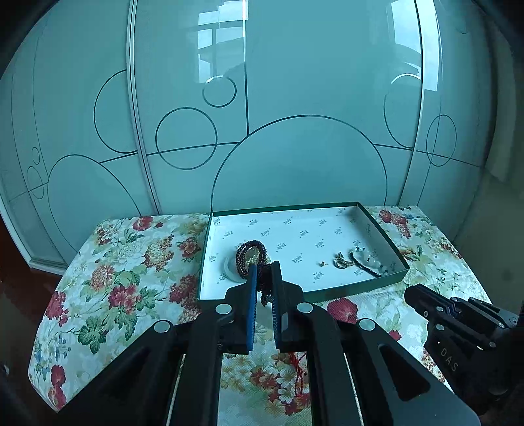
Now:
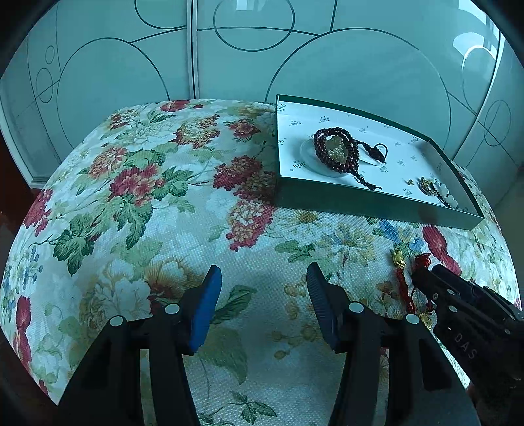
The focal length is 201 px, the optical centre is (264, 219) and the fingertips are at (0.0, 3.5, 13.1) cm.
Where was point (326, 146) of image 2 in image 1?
[246, 257]
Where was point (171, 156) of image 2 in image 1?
[143, 277]
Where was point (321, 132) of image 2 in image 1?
[243, 246]
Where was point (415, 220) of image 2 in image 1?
[320, 300]
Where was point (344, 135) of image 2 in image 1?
[259, 246]
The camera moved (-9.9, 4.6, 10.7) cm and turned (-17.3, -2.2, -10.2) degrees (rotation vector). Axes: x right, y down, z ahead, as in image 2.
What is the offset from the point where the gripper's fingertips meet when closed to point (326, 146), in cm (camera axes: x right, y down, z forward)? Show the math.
Match in image 1: (246, 257)
Lens distortion: too large to triangulate
Depth by eye ≈ 21.5 cm
Right of the camera ≈ 7.2 cm
Down from the camera ≈ -8.4 cm
Offset = (right, down, depth) - fingertips = (7.2, -8.4, 21.5) - (0.0, 3.5, 13.1) = (7.2, -11.9, 8.4) cm
Between the fingers? no
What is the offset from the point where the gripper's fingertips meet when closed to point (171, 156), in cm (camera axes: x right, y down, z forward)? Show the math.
Match in image 1: (143, 277)
Lens distortion: too large to triangulate
Depth by eye ≈ 21.2 cm
Right of the camera ≈ -11.1 cm
Down from the camera ≈ -7.4 cm
Offset = (right, down, depth) - fingertips = (-11.1, -7.4, 21.2) - (0.0, 3.5, 13.1) = (-11.1, -10.9, 8.1) cm
Between the fingers? no
